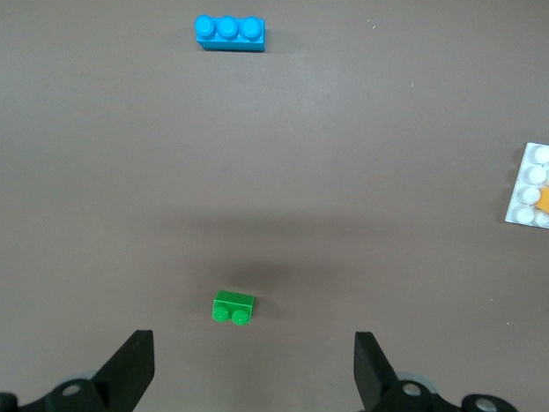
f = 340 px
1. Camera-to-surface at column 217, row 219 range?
557 mm or so.
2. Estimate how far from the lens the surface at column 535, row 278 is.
Estimated at 562 mm.
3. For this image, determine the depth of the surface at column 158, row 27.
Depth: 506 mm.
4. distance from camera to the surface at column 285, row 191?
Depth: 546 mm.
